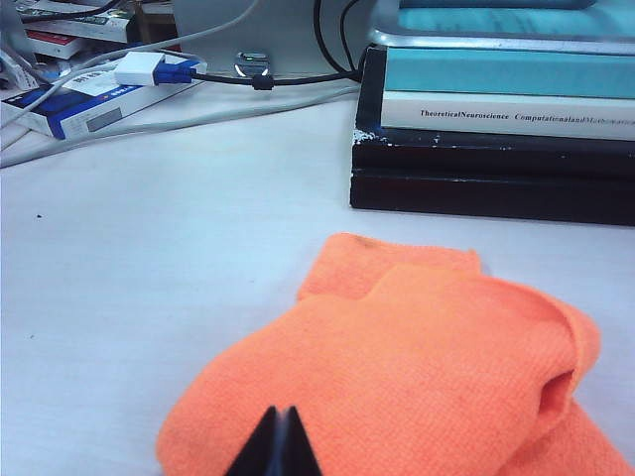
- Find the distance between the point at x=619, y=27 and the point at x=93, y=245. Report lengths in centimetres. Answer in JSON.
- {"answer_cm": 40.7}
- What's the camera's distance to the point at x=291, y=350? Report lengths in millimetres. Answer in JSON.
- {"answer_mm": 177}
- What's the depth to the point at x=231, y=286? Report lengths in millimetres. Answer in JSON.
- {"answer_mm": 270}
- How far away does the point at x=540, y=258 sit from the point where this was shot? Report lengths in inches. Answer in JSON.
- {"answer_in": 11.3}
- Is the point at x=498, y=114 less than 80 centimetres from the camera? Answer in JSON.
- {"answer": true}
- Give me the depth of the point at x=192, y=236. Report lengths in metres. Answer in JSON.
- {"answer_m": 0.309}
